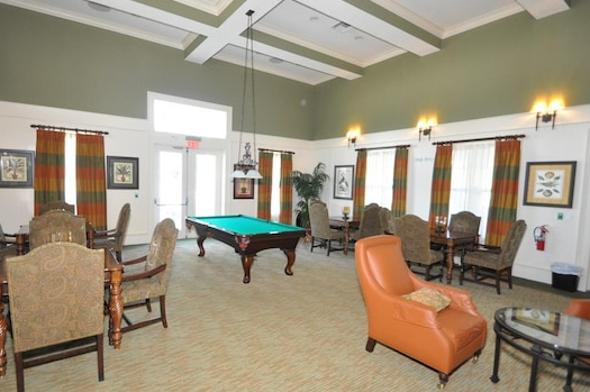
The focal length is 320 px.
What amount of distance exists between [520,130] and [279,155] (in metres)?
5.64

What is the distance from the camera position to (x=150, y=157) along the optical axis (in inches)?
285

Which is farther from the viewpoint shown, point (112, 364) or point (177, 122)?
point (177, 122)

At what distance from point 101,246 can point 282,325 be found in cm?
325

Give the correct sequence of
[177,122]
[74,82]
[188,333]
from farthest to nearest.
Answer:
[177,122], [74,82], [188,333]

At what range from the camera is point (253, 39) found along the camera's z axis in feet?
21.4

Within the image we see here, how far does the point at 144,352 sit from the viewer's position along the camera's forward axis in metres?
2.80

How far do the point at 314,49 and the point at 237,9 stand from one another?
260 cm

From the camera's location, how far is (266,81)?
9.13 m

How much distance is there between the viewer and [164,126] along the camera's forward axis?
7.62 meters

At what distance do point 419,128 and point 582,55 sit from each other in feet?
9.00

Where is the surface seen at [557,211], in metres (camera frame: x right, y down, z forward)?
(4.27, 0.27, 5.41)

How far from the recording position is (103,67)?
6703 millimetres

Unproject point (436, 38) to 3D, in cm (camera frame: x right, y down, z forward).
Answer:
(286, -319, 681)

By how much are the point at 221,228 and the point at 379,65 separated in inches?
231

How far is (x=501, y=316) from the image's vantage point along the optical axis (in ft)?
8.22

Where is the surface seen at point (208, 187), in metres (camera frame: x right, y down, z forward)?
(-2.25, -0.22, 8.32)

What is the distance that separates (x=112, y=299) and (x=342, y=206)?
23.6ft

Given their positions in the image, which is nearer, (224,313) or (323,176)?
(224,313)

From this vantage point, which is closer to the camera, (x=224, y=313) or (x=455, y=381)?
(x=455, y=381)

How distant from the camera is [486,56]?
6.33 m

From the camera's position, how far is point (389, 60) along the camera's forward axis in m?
7.95

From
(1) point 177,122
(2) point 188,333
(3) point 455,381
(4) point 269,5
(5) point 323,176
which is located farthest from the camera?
(5) point 323,176
